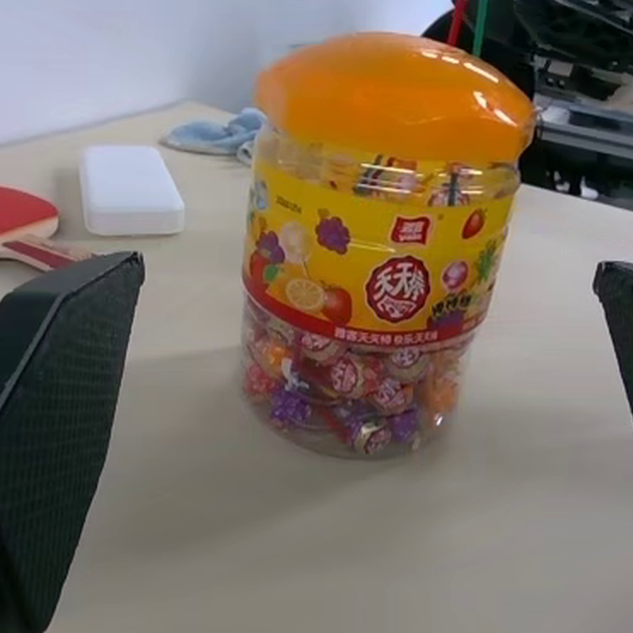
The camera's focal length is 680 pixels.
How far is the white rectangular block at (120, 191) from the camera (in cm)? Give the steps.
Actual span ≈ 8.1 cm
Edge pixels: (81, 191), (178, 191)
Apparent span = 178 − 81 = 97 px
Depth = focal length × actual span ÷ apparent span = 680 × 8.1 ÷ 97 = 56.8 cm
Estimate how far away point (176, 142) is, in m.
0.793
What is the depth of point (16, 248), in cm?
47.4
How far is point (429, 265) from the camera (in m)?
0.310
